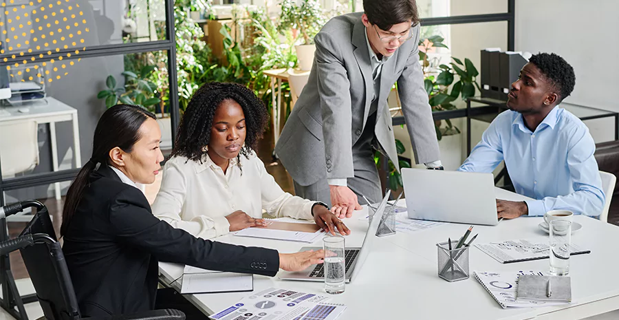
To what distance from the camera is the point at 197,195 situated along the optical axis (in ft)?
7.67

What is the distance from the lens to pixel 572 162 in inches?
96.0

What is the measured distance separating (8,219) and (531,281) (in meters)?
2.57

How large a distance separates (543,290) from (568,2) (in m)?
3.00

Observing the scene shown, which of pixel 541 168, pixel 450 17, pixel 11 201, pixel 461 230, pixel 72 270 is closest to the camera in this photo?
pixel 72 270

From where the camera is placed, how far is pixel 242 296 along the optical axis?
5.61ft

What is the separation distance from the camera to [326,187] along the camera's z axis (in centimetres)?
279

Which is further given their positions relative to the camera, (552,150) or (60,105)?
(60,105)

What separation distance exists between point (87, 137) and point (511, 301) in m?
2.46

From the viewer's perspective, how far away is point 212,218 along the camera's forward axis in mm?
2232

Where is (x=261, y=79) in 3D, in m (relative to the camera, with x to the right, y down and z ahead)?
(-0.43, -0.72, 6.25)

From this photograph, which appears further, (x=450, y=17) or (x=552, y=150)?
(x=450, y=17)

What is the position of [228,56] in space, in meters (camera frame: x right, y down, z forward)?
(-0.73, -0.93, 6.28)

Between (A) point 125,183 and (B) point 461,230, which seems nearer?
(A) point 125,183

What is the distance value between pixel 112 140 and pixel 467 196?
109 cm

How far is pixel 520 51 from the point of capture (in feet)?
15.3

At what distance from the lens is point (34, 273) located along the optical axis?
67.6 inches

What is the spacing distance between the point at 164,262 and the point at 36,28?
1.77m

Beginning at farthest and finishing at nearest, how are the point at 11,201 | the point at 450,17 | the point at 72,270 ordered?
1. the point at 450,17
2. the point at 11,201
3. the point at 72,270

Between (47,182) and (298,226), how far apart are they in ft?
5.42

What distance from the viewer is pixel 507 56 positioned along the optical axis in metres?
4.22

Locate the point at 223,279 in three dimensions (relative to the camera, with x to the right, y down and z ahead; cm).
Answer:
(-22, 31, 182)

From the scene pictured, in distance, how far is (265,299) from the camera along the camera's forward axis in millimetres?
1694
